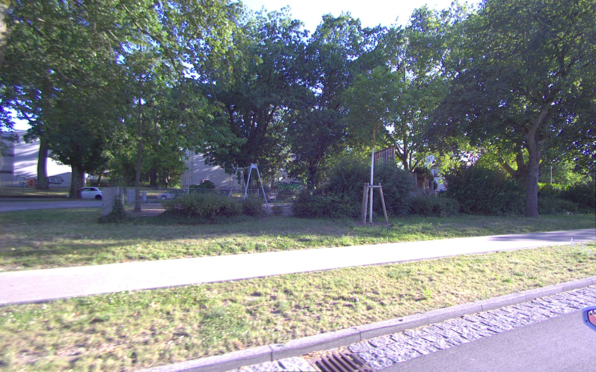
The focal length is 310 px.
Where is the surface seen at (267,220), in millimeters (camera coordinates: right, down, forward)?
(-1085, 1022, 9964)

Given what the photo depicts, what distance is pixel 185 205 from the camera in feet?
33.3

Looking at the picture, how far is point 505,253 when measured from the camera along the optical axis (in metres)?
6.85

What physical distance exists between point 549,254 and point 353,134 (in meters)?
6.51

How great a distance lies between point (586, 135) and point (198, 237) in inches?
951

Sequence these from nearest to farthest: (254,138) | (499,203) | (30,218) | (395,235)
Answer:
(395,235)
(30,218)
(499,203)
(254,138)

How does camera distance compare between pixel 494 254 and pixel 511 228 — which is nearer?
pixel 494 254

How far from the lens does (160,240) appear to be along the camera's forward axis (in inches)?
267

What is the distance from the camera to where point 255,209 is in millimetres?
11060

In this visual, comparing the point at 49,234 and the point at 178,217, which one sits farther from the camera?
the point at 178,217

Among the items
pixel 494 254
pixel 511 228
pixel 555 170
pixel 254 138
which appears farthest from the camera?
pixel 555 170

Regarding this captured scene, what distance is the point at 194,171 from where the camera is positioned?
189 ft

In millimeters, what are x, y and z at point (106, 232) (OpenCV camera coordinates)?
(-4635, 1022, 7295)

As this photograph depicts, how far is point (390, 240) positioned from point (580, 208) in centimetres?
1894

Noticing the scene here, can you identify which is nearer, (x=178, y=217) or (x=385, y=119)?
(x=178, y=217)

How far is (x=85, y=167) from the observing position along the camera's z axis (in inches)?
1012

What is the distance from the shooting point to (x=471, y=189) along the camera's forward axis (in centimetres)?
1536

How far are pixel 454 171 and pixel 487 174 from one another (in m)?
1.51

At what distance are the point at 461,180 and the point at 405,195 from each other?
381 cm

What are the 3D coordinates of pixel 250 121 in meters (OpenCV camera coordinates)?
(-4.80, -6.21, 29.31)

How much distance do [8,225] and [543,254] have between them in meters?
13.1

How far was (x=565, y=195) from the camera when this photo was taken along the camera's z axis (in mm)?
20480

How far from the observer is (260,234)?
25.2 feet
